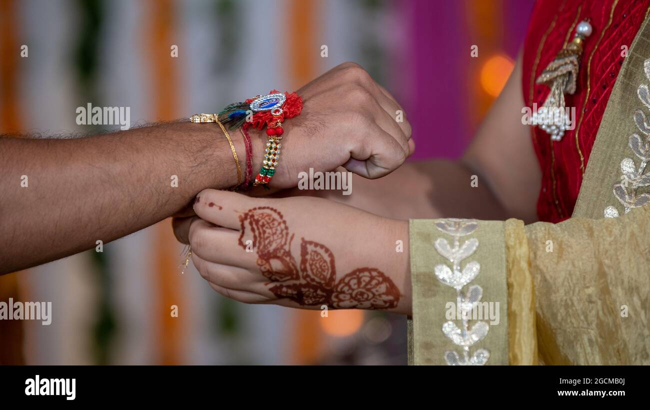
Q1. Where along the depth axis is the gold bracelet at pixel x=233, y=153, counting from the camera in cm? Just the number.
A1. 60.8

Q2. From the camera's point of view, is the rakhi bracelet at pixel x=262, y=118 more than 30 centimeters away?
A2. Yes

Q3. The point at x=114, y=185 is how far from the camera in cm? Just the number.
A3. 58.3

